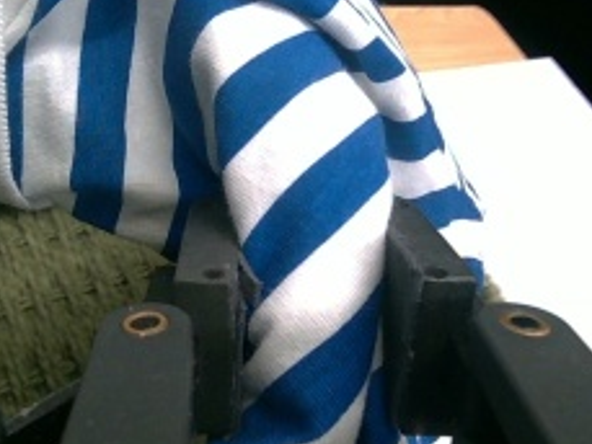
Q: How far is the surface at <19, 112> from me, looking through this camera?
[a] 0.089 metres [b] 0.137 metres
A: a
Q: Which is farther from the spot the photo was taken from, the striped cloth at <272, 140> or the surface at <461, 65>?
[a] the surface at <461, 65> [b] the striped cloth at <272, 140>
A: a
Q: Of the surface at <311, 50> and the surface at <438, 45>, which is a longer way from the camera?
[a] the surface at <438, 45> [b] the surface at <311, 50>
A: a
